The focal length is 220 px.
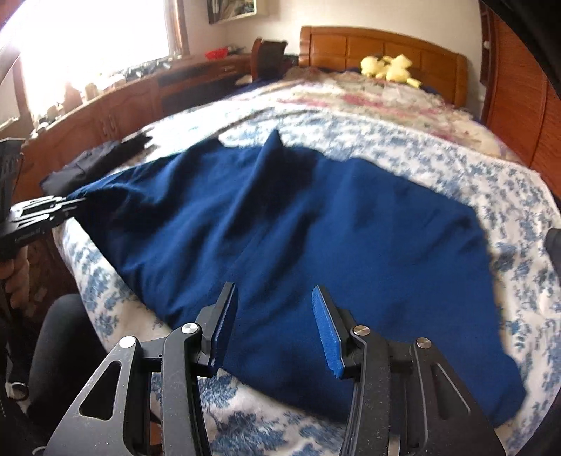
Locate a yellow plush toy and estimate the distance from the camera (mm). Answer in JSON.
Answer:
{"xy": [389, 70], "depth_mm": 1054}

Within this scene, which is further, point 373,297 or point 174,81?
point 174,81

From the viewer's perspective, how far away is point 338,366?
0.06 metres

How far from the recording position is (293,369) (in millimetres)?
120

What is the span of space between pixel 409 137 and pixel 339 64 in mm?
1418

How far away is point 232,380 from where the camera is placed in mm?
123

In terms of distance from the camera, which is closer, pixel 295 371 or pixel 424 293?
pixel 295 371

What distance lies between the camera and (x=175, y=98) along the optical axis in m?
1.11

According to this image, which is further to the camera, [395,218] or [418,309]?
[395,218]

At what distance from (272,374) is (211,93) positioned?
1772 millimetres

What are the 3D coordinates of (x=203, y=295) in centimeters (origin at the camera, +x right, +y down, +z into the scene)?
(-5.6, 4.9, 15.8)

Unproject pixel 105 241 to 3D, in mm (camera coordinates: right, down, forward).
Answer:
(-194, 10, 191)

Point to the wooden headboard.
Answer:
(379, 46)

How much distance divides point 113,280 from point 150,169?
19.4 cm

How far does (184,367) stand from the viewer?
5.4 centimetres

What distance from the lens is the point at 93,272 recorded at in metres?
0.19

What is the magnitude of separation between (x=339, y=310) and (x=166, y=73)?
5.082ft

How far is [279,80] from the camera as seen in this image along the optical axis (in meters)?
1.16

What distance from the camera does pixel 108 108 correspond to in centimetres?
73.8
